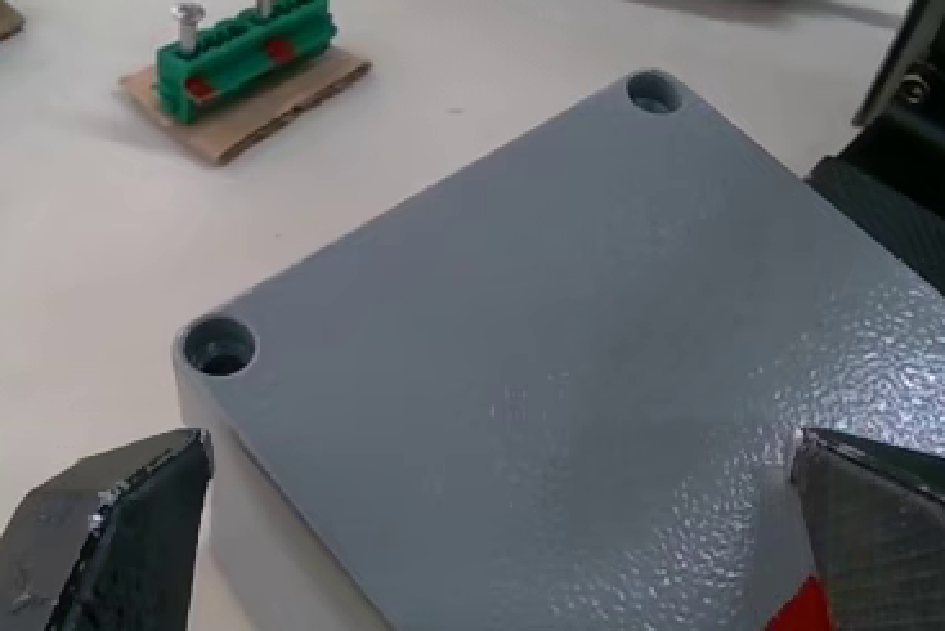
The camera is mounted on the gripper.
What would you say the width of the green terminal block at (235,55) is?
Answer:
0.015 metres
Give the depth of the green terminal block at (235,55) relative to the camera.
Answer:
0.209 metres
